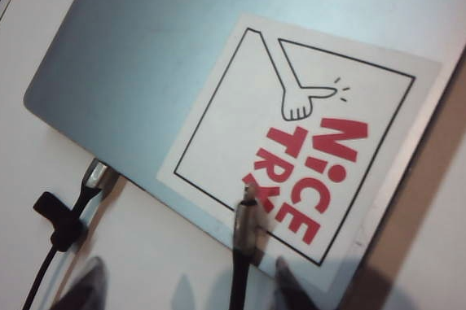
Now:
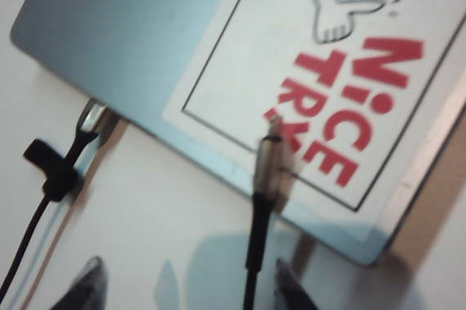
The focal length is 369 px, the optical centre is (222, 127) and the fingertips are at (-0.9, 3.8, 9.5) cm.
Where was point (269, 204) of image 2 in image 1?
[248, 259]
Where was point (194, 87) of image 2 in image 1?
[183, 154]
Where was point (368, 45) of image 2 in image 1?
[324, 124]
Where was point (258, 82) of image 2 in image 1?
[237, 151]
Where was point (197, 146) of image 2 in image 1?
[187, 205]
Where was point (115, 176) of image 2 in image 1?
[116, 228]
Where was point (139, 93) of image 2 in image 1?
[137, 156]
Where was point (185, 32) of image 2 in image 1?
[176, 106]
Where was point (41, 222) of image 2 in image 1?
[49, 270]
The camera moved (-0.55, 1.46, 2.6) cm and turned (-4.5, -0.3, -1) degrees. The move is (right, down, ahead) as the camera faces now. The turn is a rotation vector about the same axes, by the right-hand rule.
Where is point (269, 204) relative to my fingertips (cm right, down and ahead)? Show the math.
Same point in image 1: (248, 259)
Lens distortion: small
Corrected for the turn = (248, 259) rotated by (4.5, 0.3, 1) degrees = (247, 228)
Shift in y = 228 - 204 = 24 px
Pixels from centre = 228 - 127 = 101 px
Depth = (focal length * move down - pixels from centre * move ahead) / shift = (369 * 1.46 - 101 * 2.6) / 24 = (538.74 - 262.6) / 24 = 276.14 / 24 = 11.5 cm
Right of the camera = (x - centre x) * depth / focal length = (269 - 222) * 11.5 / 369 = 1.5 cm
Down from the camera = (y - centre y) * depth / focal length = (204 - 127) * 11.5 / 369 = 2.4 cm
Offset = (right, down, depth) - fingertips = (1.5, 2.4, 11.5) - (-0.9, 3.8, 9.5) = (2.4, -1.4, 2.0) cm
Would closing now pinch that exact spot? no
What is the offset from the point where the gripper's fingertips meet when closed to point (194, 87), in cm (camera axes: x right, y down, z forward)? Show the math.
Same point in image 1: (183, 154)
Lens distortion: small
Corrected for the turn = (183, 154) rotated by (4.5, 0.3, 1) degrees = (185, 124)
Shift in y = 124 - 87 = 37 px
Pixels from centre = 124 - 127 = -3 px
Depth = (focal length * move down - pixels from centre * move ahead) / shift = (369 * 1.46 - (-3) * 2.6) / 37 = (538.74 - (-7.8)) / 37 = 546.54 / 37 = 14.8 cm
Right of the camera = (x - centre x) * depth / focal length = (194 - 222) * 14.8 / 369 = -1.1 cm
Down from the camera = (y - centre y) * depth / focal length = (87 - 127) * 14.8 / 369 = -1.6 cm
Offset = (right, down, depth) - fingertips = (-1.1, -1.6, 14.8) - (-0.9, 3.8, 9.5) = (-0.2, -5.4, 5.3) cm
Would closing now pinch that exact spot? no
